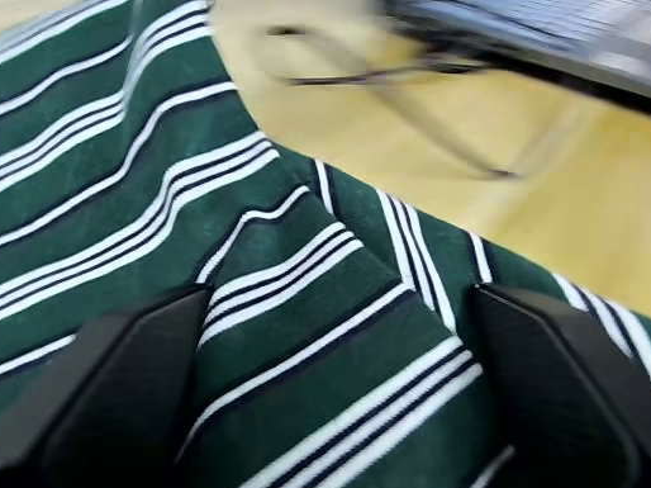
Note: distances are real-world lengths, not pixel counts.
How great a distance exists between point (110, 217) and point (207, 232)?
3.7 cm

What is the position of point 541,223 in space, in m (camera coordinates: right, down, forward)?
(0.082, -0.008, 0.142)

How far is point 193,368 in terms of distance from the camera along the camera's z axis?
3.50 inches

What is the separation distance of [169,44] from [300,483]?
13.8 cm

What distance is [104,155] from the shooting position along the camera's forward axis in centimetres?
13.6

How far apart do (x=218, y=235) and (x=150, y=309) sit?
37 millimetres

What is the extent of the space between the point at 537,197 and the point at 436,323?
9.7cm

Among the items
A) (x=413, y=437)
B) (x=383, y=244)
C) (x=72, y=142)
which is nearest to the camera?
(x=413, y=437)

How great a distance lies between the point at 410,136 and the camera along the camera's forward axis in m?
0.176

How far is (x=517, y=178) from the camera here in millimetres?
161

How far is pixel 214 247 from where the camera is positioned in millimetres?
109

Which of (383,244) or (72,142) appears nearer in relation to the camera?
(383,244)

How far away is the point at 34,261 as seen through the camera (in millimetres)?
118

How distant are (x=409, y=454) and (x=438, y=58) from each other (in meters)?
0.231

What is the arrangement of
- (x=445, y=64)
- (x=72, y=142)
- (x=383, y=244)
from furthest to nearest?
(x=445, y=64), (x=72, y=142), (x=383, y=244)

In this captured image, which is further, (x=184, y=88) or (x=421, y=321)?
(x=184, y=88)

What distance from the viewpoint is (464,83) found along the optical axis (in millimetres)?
217

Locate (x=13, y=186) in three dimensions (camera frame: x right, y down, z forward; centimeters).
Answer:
(-10.3, -1.9, 13.4)

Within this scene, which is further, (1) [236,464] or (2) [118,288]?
(2) [118,288]

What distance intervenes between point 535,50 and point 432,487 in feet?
0.816

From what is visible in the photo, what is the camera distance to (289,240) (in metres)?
0.106

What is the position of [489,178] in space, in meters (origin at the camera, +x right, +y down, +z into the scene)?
(0.069, -0.028, 0.159)

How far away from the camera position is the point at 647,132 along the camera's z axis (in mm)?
195
